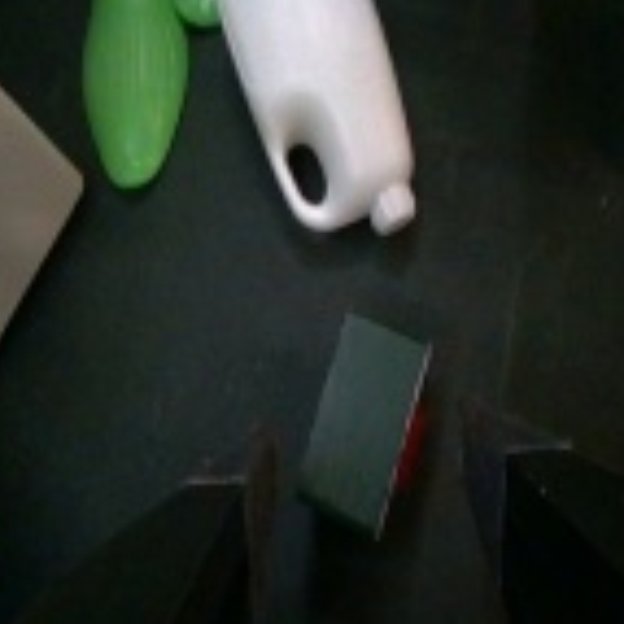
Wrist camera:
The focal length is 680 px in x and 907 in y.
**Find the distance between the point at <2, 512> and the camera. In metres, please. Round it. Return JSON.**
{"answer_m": 0.20}

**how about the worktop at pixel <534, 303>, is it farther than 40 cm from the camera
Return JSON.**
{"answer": false}

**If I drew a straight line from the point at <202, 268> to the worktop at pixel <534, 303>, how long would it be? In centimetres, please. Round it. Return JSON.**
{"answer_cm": 10}

